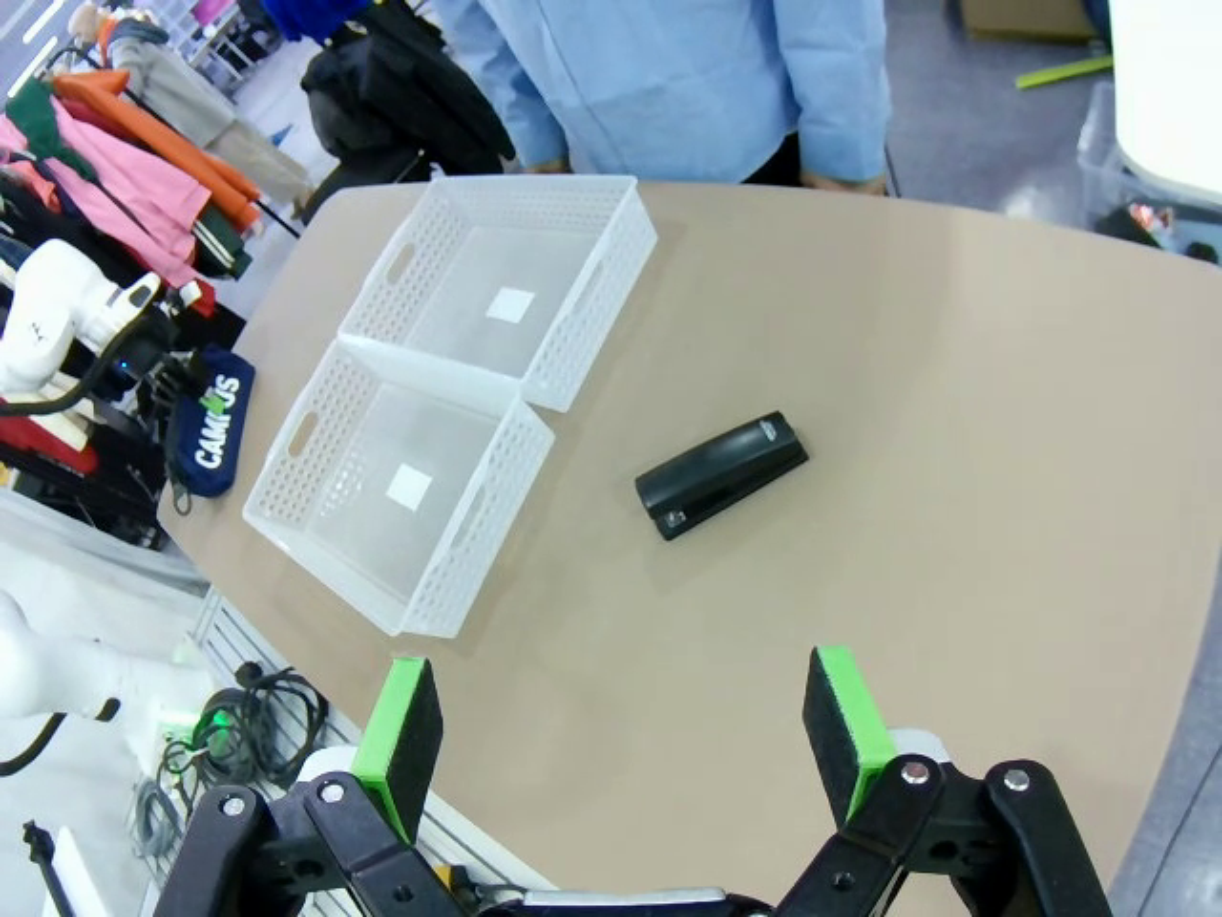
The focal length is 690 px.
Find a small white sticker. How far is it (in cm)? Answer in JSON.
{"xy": [510, 304], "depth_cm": 68.1}
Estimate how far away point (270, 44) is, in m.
4.84
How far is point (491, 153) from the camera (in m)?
2.23
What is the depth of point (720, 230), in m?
0.59
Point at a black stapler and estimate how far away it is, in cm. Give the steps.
Pixel: (707, 478)
Edge pixels: (647, 512), (792, 429)
Apparent size = sqrt((792 - 647)^2 + (512 - 429)^2) = 167 px
Actual size ≈ 11.2 cm
Depth = focal length * actual size / apparent size = 690 * 11.2 / 167 = 46.3 cm
